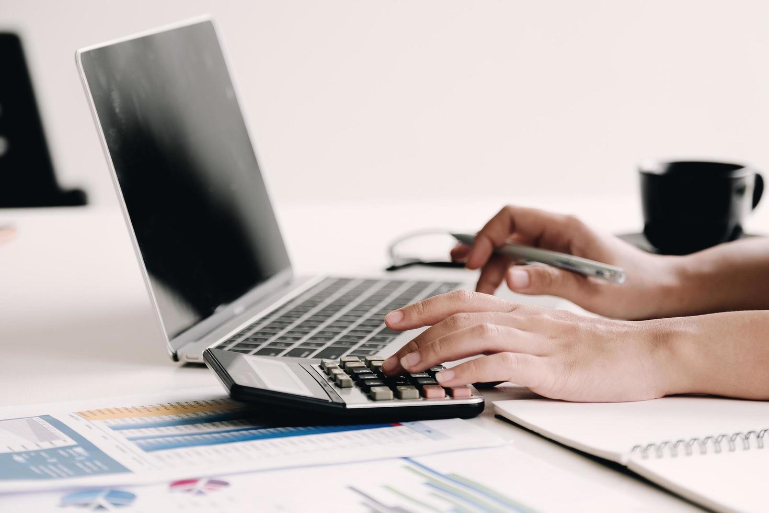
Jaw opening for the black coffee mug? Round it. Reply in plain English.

Close to 10 cm.

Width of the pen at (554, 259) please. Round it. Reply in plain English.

Roughly 1 cm.

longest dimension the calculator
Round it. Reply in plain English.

Probably 16 cm.

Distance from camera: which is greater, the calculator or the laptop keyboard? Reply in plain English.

The laptop keyboard is deeper.

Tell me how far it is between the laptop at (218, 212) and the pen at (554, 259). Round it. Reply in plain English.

Around 25 cm.

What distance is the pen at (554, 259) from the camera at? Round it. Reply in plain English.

Estimated at 96 cm.

